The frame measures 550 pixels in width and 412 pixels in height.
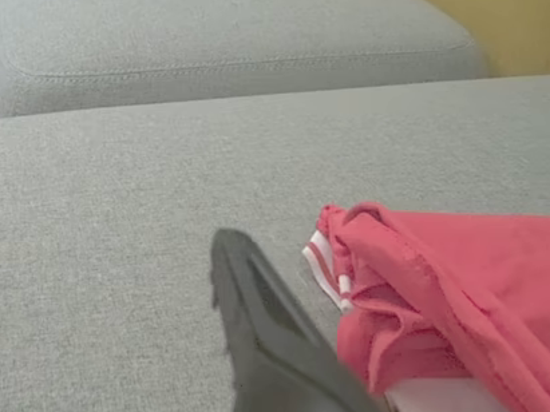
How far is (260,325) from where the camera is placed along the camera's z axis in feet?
0.286

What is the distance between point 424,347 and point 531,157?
0.758 feet

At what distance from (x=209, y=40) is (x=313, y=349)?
64.5 centimetres

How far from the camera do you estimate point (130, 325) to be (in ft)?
0.947

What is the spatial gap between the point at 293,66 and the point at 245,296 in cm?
63.7

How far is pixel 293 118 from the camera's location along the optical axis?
1.613ft

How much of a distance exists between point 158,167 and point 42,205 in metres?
0.081

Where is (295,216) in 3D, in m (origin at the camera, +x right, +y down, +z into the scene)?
(0.010, 0.005, 0.373)

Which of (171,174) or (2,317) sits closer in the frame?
(2,317)

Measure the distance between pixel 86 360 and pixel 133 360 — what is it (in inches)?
0.79

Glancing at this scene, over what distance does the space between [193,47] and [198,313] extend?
17.40 inches

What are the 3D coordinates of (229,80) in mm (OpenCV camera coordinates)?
(-46, -129, 687)

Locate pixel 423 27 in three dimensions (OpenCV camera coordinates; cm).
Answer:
(15.9, -19.9, 79.6)

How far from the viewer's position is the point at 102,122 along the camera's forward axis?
46.7 centimetres

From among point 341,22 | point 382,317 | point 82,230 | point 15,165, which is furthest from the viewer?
point 341,22

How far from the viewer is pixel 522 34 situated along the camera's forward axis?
0.819 meters

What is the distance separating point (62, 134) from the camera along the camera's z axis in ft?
1.459

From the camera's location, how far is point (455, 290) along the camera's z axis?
0.250 metres

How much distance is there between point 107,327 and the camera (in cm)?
28.6

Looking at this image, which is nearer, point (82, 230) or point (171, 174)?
point (82, 230)

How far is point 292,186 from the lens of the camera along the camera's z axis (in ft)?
1.305

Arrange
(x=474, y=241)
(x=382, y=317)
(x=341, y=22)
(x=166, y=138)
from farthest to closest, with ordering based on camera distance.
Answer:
(x=341, y=22) > (x=166, y=138) > (x=474, y=241) > (x=382, y=317)

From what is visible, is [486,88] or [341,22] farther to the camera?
[341,22]
